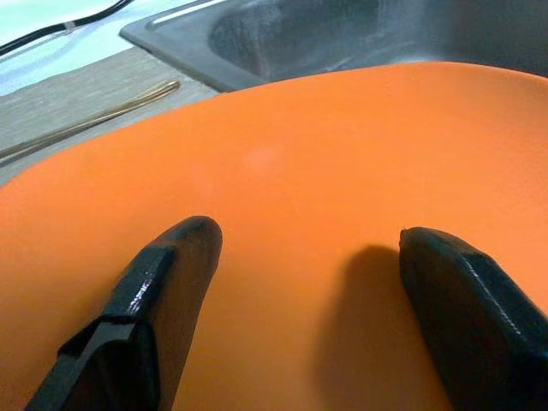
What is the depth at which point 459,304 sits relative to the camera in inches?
2.77

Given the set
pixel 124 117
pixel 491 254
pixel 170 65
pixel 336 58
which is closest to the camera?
pixel 491 254

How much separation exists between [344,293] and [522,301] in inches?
1.69

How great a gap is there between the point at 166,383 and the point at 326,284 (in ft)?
0.160

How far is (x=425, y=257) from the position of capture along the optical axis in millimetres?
83

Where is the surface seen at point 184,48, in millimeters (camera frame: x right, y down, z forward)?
(-76, -131, 276)

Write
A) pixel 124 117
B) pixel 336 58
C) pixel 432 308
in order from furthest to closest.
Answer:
pixel 336 58 → pixel 124 117 → pixel 432 308

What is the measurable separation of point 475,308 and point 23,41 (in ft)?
1.305

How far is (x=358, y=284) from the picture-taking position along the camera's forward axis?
98 mm

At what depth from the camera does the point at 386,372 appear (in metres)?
0.081

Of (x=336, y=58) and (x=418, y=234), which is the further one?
(x=336, y=58)

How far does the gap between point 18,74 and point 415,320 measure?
332 mm

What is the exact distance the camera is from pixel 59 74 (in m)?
0.259

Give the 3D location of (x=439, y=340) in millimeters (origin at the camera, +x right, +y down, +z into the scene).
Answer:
(36, 29, 77)

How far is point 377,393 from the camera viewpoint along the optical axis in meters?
0.077

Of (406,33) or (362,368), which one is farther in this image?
(406,33)

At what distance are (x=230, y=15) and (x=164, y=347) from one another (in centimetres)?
35.3

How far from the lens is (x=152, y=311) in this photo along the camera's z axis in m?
0.063

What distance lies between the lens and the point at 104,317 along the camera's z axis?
0.200 ft

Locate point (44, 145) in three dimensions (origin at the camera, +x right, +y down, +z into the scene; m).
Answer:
(-0.134, -0.037, 0.194)

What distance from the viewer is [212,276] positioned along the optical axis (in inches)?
3.96

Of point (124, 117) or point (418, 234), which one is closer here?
point (418, 234)

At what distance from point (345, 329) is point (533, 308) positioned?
0.042 meters
